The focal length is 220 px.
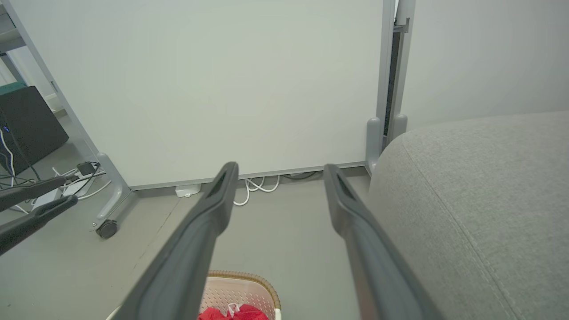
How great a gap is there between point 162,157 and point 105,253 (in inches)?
14.19

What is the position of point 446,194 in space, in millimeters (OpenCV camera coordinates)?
(196, 42, 253)

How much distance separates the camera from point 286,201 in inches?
30.10

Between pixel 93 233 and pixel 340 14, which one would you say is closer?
pixel 340 14

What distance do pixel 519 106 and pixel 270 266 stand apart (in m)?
0.863

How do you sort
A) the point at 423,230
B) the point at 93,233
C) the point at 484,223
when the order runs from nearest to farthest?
the point at 484,223 < the point at 423,230 < the point at 93,233

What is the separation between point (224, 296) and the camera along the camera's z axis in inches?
17.37

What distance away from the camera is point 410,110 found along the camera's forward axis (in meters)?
0.644

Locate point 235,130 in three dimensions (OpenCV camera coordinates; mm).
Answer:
(-150, -92, 704)

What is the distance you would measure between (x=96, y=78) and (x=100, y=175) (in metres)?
0.738

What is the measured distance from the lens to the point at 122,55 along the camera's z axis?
0.588m

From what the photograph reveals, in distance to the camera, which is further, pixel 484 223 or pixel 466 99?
pixel 466 99

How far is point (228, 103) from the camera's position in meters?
0.654

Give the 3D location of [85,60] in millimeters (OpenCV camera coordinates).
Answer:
(-564, -284, 597)

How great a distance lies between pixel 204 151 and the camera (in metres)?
0.752

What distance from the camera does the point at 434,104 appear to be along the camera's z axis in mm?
629

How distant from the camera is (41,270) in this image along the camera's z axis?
2.221ft

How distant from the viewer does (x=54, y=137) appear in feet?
5.650

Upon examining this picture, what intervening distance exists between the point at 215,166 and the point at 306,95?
40.4 cm

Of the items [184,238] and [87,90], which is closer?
[184,238]

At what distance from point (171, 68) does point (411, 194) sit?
2.137ft

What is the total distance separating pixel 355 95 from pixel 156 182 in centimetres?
78.4

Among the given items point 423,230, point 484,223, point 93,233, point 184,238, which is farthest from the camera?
point 93,233
